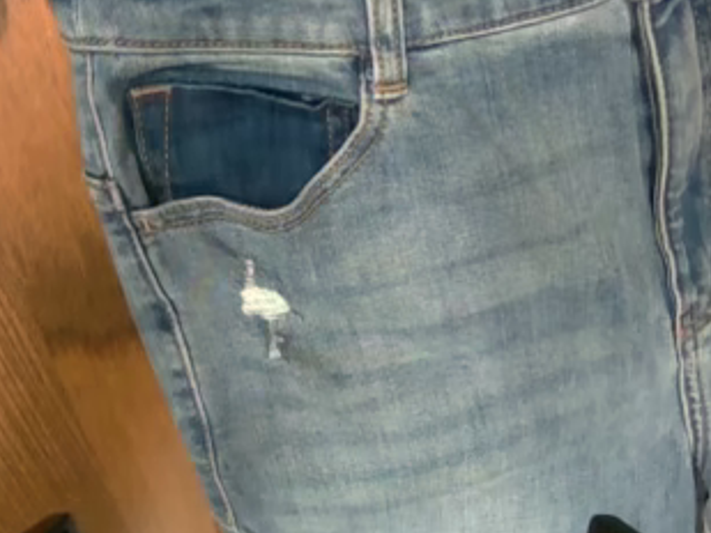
How far off is the surface at column 171, row 527 from the surface at column 56, row 423? Give it in inches. Answer: 3 in
How far off is the surface at column 445, row 511 from the surface at column 521, row 338? Give it in inches. Answer: 4 in
How far off is the surface at column 438, row 1 from the surface at column 440, row 221? Give it in inches. Answer: 3 in
Find the distance between the surface at column 475, row 249 and the camera. Give it in inches. Answer: 12 in
Please verify whether the lens is less than 29 in from the surface at column 521, row 338. Return a boolean. Answer: True
